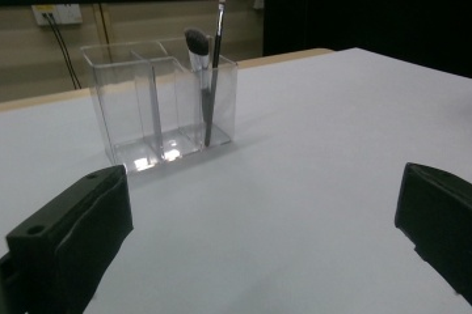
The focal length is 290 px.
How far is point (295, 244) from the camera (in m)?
0.205
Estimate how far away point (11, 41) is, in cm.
110.8
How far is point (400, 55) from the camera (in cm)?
108.7
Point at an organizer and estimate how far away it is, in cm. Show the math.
Pixel: (148, 100)
Endpoints: (96, 112), (236, 82)
Size in the image = √((236 - 96)² + (112 - 82)²) = 143 px
Actual size ≈ 12.7 cm
Distance from the camera = focal length × actual size / size in the image = 290 × 12.7 / 143 = 25.8 cm
